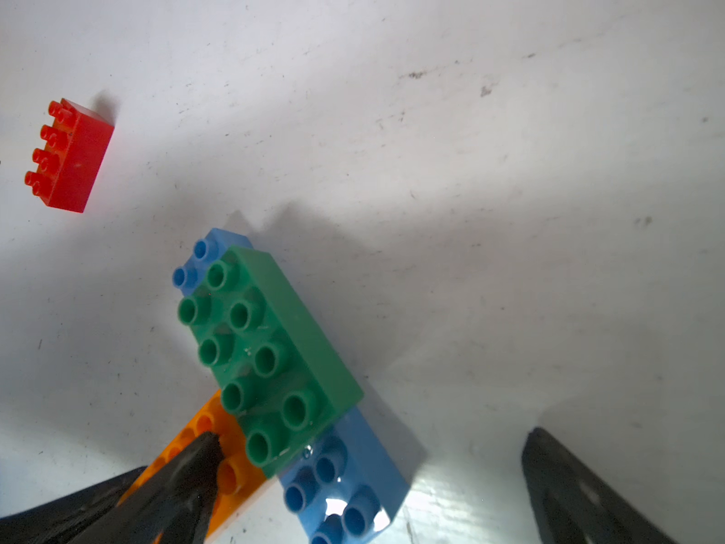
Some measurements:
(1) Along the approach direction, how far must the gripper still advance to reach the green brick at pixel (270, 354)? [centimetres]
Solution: 1.2
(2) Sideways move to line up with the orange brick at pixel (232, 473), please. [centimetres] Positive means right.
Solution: -4.4
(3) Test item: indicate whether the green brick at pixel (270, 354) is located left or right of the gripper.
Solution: left
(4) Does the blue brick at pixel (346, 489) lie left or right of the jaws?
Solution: left
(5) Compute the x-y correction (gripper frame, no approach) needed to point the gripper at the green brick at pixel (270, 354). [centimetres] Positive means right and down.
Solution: (-3.3, -2.3)
